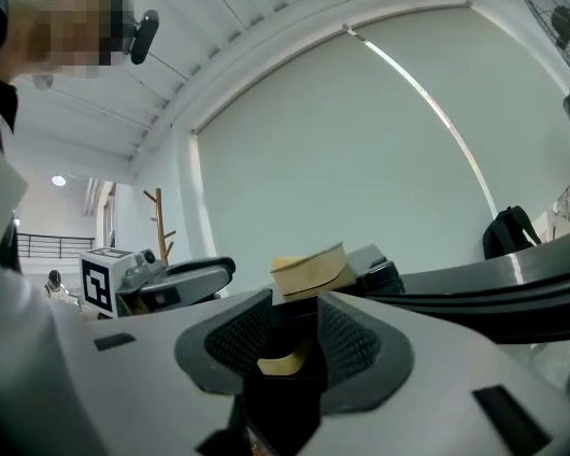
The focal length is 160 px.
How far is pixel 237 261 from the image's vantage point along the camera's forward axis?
109.8 cm

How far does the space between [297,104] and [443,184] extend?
39.30 inches

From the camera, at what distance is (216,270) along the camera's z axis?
16.9 cm

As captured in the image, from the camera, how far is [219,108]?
1.210 metres

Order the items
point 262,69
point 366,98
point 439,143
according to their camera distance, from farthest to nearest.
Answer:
point 262,69
point 366,98
point 439,143

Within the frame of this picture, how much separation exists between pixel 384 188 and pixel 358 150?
25.2cm

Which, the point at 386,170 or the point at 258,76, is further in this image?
the point at 258,76

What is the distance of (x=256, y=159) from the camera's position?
103.2cm

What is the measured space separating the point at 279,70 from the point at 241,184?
3.274 ft

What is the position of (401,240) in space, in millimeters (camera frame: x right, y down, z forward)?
(572, 70, 687)

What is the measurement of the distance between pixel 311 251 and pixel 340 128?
28.32 inches

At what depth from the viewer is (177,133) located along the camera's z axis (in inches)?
49.00

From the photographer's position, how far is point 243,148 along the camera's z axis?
108.6 centimetres

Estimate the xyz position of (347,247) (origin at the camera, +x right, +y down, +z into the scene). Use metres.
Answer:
(0.321, 0.106, 0.794)

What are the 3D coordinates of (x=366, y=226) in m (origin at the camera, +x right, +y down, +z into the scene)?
(0.407, -0.004, 0.757)

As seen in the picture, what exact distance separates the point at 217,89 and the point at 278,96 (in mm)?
605

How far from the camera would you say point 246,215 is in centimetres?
106.0

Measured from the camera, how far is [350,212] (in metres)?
0.789

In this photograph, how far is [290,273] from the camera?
0.238 metres

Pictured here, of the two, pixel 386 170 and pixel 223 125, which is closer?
pixel 386 170

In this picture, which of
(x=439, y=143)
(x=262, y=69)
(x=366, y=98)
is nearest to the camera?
(x=439, y=143)

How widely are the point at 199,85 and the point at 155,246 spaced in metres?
1.515
